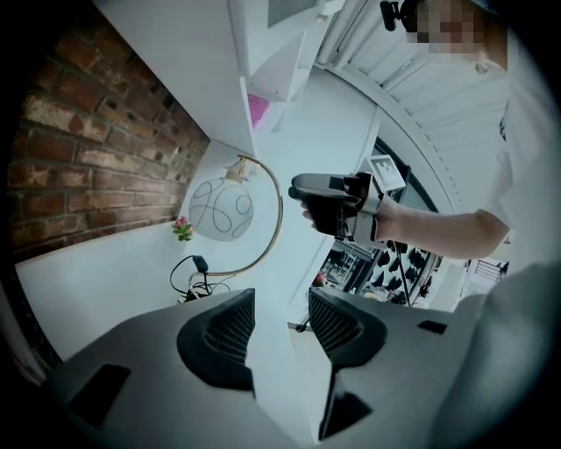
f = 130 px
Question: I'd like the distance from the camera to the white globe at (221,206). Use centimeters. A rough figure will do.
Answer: Roughly 21 centimeters

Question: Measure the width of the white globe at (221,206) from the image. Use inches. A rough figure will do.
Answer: Roughly 5 inches

